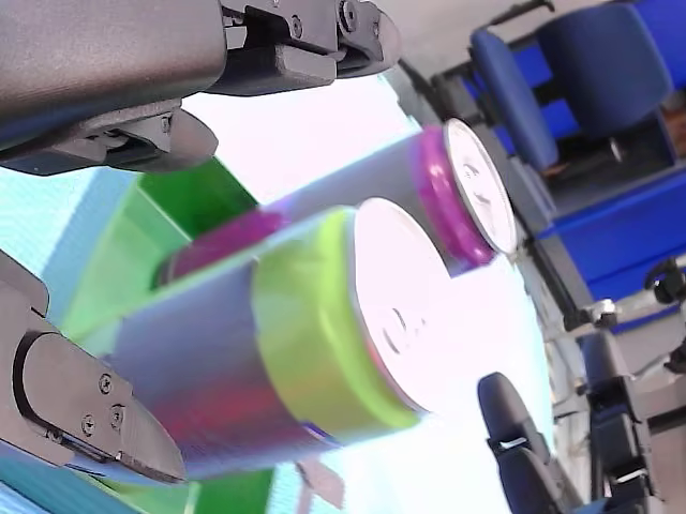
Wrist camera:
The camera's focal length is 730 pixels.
(1) Tell me the depth offset from the spot at [86, 265] to the spot at [508, 190].
(A) 2.71 m (B) 1.54 m (C) 0.50 m (D) 0.88 m
Solution: A
(2) Would you say the spot at [279, 211] is behind the spot at [567, 364], depth-wise, from the camera's view?
(A) No (B) Yes
Solution: A
(3) From where this photo was taken, how far away is the spot at [634, 80]?
(A) 2.08 m (B) 0.96 m
Solution: A
(4) How far is the spot at [568, 386] from me, looking through this camera?
(A) 3.02 m (B) 6.58 m
Solution: A
(5) How far into the scene is the spot at [344, 101], counting from the camera?
(A) 0.94 m (B) 2.71 m (C) 0.56 m (D) 1.60 m
Solution: C
